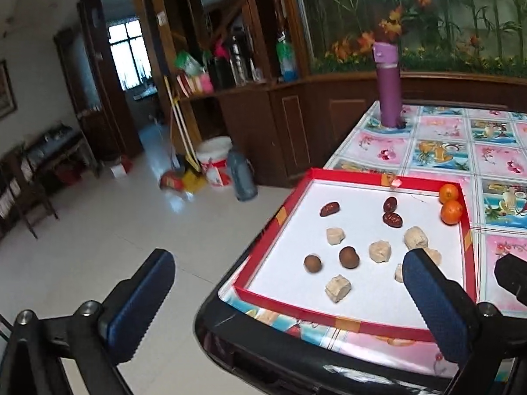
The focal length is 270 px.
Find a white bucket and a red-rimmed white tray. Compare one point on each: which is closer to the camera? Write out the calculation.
White bucket: at (211, 152), depth ≈ 191.9 cm
Red-rimmed white tray: at (274, 280), depth ≈ 30.6 cm
Compare the depths: 30.6 < 191.9
Closer: red-rimmed white tray
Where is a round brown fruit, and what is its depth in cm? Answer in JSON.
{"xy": [347, 254], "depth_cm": 29.6}
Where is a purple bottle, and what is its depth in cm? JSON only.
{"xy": [384, 51], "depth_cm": 56.3}
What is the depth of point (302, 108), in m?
1.641
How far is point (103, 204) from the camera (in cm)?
222.8
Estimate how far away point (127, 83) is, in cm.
437.2
